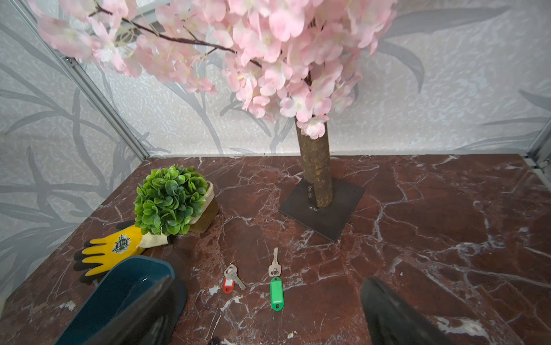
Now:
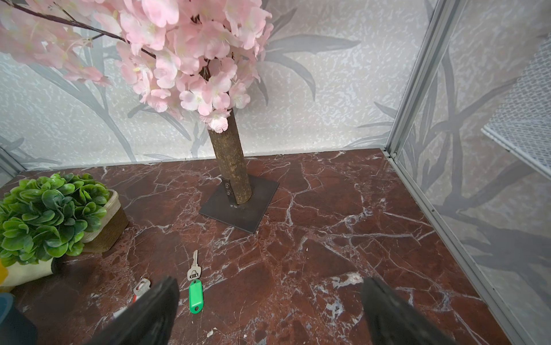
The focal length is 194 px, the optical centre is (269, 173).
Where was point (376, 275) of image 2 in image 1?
[509, 333]
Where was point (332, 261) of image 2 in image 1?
[438, 297]
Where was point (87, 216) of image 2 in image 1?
[193, 203]
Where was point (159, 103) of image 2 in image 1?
[258, 109]
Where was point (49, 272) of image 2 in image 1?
[166, 242]
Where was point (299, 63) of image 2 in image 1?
[405, 48]
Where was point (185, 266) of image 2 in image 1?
[267, 262]
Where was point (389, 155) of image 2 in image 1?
[535, 165]
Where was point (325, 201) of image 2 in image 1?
[426, 219]
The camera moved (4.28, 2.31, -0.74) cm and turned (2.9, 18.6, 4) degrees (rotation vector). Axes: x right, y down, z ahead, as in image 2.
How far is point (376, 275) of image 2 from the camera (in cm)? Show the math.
In image 1: (509, 333)
Lens distortion: small, but non-square pixels can throw off triangulation
Estimated depth ~ 32.2 cm
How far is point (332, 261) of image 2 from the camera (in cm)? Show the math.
In image 1: (438, 297)
Lens distortion: small, but non-square pixels can throw off triangulation
Estimated depth ~ 34.4 cm
